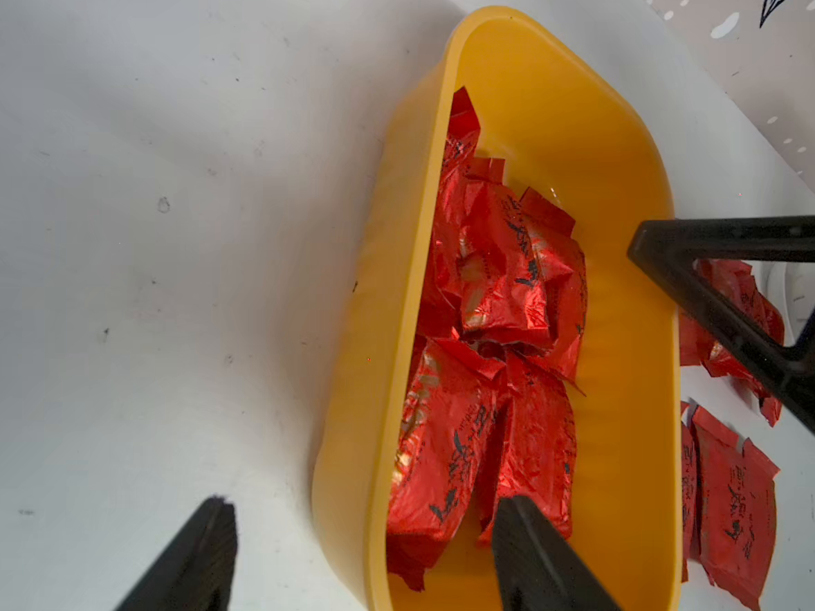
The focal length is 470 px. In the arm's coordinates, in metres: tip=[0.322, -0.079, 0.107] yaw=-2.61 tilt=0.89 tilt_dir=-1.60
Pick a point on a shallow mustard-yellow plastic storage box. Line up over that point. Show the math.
Shallow mustard-yellow plastic storage box: at (572, 140)
Where the gripper would land: (230, 452)
Gap right in the image ≈ 0.176 m
Gap up in the image ≈ 0.149 m
Image right, in the arm's axes = (cos(yaw), sin(yaw)) = (cos(-2.61), sin(-2.61)) = (-0.862, -0.507)
Image up, in the arm's axes = (-sin(yaw), cos(yaw)) = (0.507, -0.862)
Move = gap right × image right + gap up × image up = 0.176 × (-0.862, -0.507) + 0.149 × (0.507, -0.862) = (-0.076, -0.218) m
Goal = tip + move = (0.322, -0.079) + (-0.076, -0.218) = (0.246, -0.297) m
Length of the move = √((-0.076)² + (-0.218)²) = 0.231 m
Lined up to begin with (within 0.02 m)? 0.231 ≥ 0.02, so no
